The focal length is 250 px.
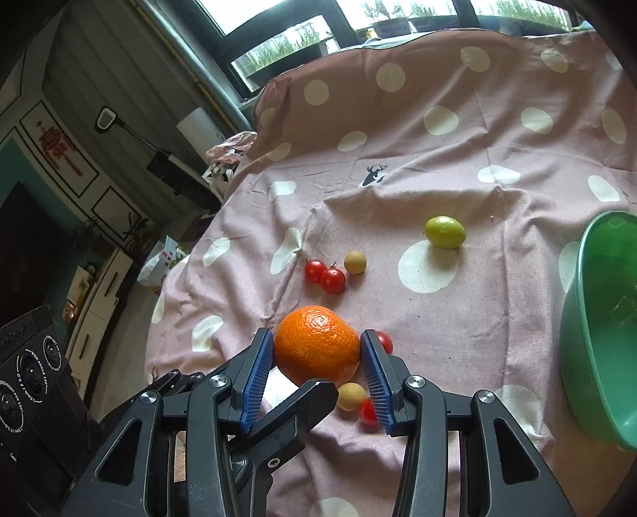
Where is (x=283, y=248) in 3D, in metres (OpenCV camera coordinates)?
(-0.049, -0.035, 0.347)

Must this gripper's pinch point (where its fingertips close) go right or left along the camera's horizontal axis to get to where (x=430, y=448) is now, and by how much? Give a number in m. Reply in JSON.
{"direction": "right", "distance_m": 0.028}

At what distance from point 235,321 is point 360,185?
11.04 inches

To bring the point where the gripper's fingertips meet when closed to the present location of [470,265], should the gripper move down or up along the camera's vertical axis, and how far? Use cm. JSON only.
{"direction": "up", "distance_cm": 4.5}

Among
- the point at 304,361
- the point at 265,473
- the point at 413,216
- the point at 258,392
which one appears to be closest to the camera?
the point at 265,473

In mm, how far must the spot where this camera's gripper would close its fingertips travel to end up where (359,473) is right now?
128

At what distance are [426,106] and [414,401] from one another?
49.3 centimetres

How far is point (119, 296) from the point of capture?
1.548m

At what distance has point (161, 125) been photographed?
104.3 cm

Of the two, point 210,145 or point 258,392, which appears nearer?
point 258,392

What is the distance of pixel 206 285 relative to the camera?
0.402 metres

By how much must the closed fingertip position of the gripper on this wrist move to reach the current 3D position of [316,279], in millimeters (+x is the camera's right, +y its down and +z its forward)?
(-2, -29, 162)

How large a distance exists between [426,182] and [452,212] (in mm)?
62

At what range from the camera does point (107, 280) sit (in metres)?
1.445

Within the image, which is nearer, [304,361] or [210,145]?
[304,361]

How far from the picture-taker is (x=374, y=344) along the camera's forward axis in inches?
4.01

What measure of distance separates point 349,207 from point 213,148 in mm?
584

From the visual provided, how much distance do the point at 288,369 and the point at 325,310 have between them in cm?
3.4

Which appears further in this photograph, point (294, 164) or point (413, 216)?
point (294, 164)

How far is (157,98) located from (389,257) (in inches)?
58.87

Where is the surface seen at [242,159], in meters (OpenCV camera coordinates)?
(-0.211, -0.318, 0.611)

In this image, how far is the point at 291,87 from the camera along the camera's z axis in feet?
1.630

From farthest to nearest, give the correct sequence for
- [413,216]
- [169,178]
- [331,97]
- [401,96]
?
[169,178] > [331,97] > [401,96] > [413,216]

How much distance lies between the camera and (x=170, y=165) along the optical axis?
1070 mm

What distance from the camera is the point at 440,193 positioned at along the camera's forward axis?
0.255 m

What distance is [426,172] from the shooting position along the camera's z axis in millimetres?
306

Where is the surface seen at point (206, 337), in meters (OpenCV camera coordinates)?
(-0.165, 0.094, 0.328)
